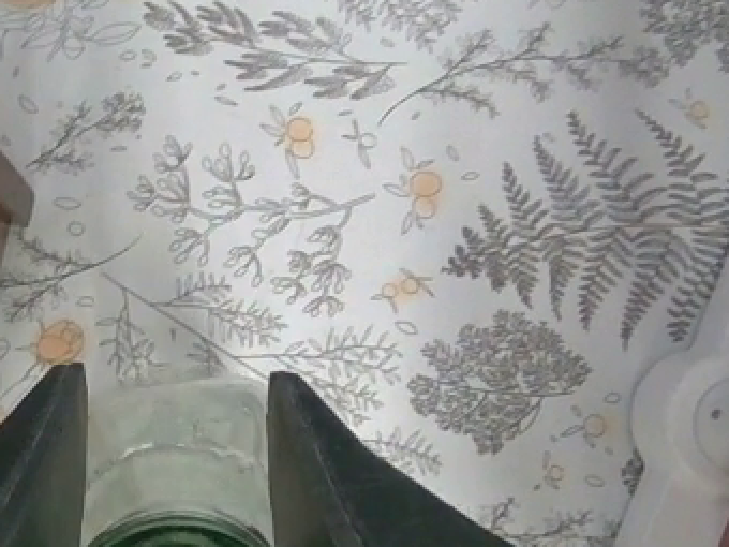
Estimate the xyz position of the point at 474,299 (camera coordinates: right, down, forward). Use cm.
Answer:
(4.4, 1.1, 40.0)

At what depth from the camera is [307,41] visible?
39.7 centimetres

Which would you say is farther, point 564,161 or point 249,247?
point 564,161

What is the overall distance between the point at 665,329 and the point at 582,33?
0.433 feet

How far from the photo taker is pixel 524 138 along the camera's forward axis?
41.2 centimetres

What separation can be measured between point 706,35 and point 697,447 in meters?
0.180

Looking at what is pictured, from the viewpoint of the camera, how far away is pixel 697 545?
0.391 meters

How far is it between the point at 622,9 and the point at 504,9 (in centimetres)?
5.2

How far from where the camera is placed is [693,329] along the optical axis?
0.419m

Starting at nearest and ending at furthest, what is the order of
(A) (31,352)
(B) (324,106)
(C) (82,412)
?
(C) (82,412)
(A) (31,352)
(B) (324,106)

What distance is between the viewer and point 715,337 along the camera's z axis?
1.323 feet

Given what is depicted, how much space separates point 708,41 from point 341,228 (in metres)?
0.184

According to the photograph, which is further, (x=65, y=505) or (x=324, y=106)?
(x=324, y=106)

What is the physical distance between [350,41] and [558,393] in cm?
17.2

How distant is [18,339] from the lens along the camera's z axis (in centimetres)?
35.9

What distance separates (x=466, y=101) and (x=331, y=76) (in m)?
0.059

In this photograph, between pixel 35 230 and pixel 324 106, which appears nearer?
pixel 35 230

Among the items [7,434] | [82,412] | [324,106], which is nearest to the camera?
[7,434]

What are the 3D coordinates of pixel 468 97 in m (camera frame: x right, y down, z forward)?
(0.042, -0.075, 0.409)

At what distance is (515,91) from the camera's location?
0.414 metres

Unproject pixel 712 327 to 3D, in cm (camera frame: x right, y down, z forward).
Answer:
(14.0, 2.2, 40.9)

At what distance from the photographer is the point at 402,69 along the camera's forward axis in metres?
0.404

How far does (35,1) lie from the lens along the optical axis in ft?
1.225
